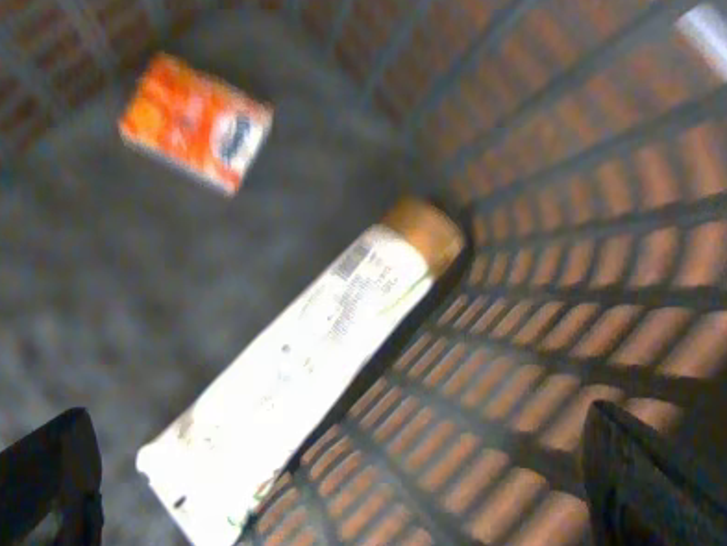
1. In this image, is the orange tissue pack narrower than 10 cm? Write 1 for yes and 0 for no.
1
